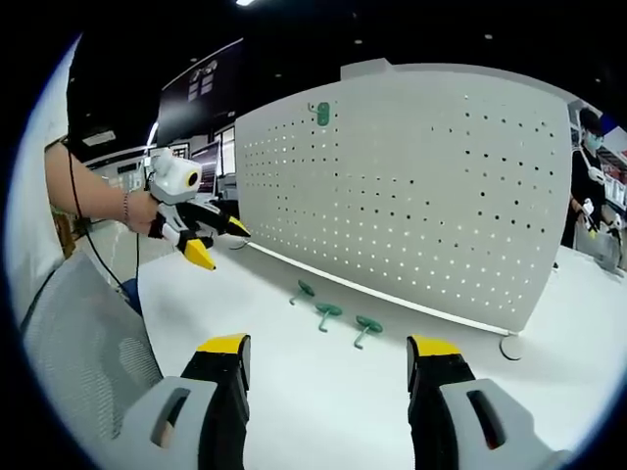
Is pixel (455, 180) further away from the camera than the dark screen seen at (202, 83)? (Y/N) N
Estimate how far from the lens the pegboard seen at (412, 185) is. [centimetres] That's 26.6 centimetres.
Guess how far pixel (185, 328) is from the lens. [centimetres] I'd say 25.9 centimetres.
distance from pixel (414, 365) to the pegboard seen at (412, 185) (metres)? About 0.246 metres.
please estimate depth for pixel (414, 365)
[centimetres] Roughly 7.7 centimetres.
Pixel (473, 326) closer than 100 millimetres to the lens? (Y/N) N
